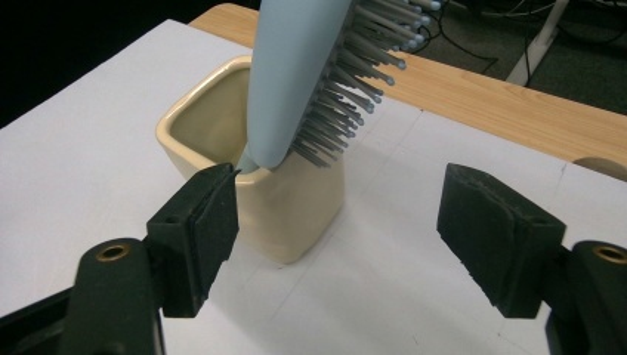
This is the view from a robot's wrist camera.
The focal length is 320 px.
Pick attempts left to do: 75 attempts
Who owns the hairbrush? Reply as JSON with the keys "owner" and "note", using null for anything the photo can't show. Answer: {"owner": null, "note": "The photo can't show who owns the hairbrush."}
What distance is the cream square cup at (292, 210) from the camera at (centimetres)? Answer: 18
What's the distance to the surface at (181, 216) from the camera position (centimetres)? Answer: 7
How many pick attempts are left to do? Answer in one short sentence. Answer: There are 75 attempts left to do.
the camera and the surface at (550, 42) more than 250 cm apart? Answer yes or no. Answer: no
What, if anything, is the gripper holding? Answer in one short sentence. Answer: The gripper is holding nothing, as its jaws are open.
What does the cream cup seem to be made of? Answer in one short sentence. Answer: It seems to be made of glazed ceramic.
